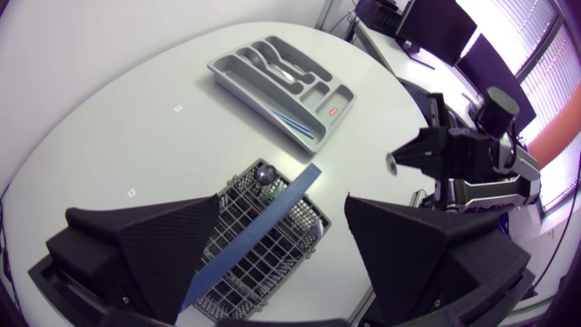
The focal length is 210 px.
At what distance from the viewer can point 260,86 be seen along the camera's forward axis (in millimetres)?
536

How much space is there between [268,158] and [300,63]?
0.361 m

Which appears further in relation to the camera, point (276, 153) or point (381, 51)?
point (381, 51)

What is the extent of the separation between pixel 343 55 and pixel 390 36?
0.720 meters

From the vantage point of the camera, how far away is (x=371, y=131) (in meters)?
0.578

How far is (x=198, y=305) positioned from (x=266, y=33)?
0.846 m

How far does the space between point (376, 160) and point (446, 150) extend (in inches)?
12.54

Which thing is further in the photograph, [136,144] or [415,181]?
[415,181]

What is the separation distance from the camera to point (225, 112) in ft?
1.597

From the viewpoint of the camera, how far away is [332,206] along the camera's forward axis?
42.8 cm

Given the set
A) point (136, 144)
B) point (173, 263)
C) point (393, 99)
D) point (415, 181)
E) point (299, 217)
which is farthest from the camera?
point (393, 99)

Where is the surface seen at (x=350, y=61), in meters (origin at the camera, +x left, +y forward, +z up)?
(-0.285, 0.766, 0.360)

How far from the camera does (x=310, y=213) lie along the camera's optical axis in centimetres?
30.5

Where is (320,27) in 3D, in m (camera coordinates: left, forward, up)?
(-0.189, 0.866, 0.585)

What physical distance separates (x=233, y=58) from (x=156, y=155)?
0.329 meters

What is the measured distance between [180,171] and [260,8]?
0.793 metres

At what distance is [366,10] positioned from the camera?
3.383ft

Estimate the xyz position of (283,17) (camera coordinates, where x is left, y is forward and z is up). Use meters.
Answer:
(-0.009, 0.955, 0.706)

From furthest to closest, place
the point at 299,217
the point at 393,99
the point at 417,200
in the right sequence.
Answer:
the point at 393,99
the point at 417,200
the point at 299,217

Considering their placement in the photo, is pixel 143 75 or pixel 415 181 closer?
pixel 143 75

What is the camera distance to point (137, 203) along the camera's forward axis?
32.7 cm

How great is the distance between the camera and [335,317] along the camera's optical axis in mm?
301

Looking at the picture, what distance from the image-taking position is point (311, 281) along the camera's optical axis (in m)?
0.336
